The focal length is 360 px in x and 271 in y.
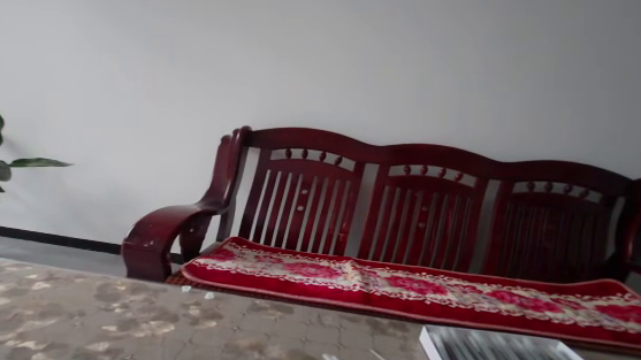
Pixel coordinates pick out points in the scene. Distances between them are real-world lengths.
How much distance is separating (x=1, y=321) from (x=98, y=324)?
0.137 m

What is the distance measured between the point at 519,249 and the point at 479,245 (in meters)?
0.171

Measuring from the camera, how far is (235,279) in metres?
0.992

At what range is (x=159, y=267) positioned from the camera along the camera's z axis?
0.969m

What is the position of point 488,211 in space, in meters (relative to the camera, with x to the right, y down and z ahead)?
(0.679, 0.172, 1.476)

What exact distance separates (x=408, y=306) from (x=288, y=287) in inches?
13.08

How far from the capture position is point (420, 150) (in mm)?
1490

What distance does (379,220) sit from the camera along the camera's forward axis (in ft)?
4.841

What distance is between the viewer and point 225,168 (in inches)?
57.55

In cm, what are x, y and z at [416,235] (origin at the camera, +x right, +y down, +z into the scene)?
(39.1, 30.3, 147.3)

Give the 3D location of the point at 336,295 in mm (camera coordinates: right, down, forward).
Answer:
(42, 420, 956)

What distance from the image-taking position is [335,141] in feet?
4.914

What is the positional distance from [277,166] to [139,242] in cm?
70.2

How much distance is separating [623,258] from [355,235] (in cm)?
107.7

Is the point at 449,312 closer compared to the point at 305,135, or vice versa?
the point at 449,312

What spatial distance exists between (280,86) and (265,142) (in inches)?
14.55

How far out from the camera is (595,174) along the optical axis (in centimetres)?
150.5

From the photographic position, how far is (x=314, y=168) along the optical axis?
1.503m

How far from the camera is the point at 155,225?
963 millimetres
